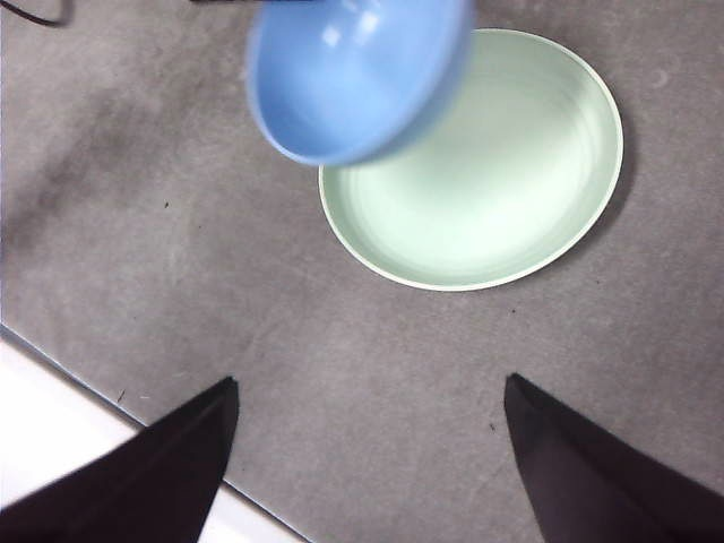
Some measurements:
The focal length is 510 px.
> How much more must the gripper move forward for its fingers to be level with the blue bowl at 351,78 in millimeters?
around 241 mm
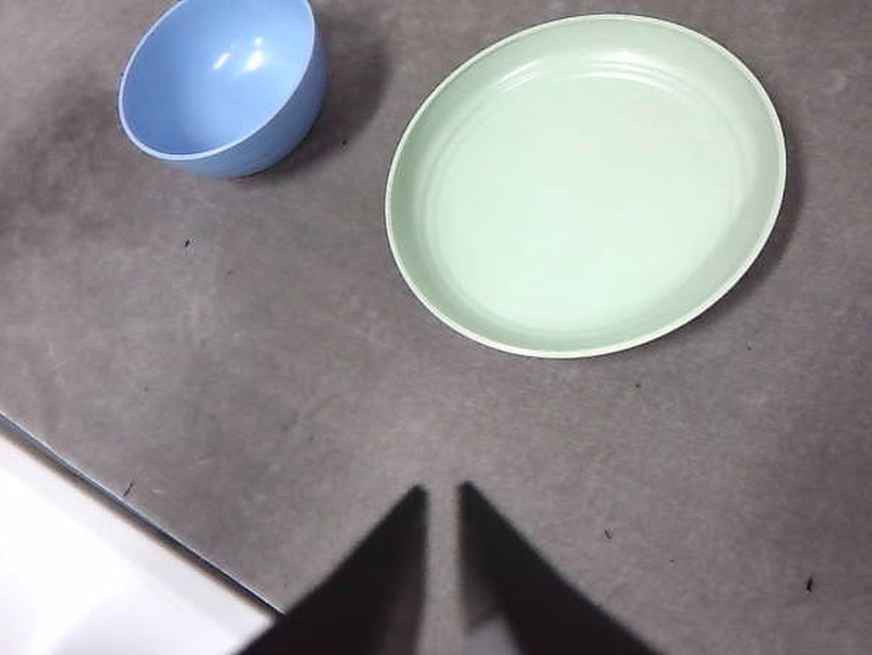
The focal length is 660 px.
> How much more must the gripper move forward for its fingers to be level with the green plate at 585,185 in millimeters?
around 262 mm
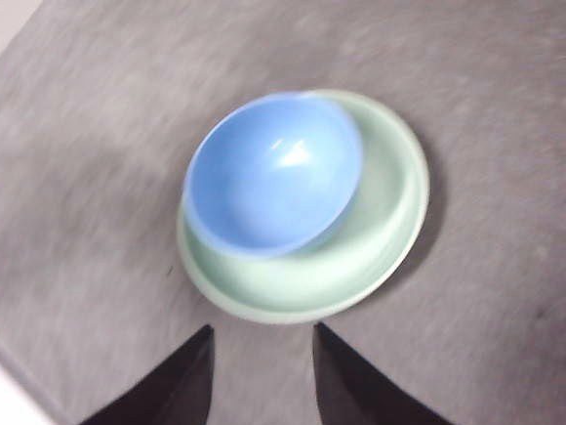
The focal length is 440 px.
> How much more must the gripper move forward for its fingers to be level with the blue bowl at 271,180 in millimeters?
around 260 mm
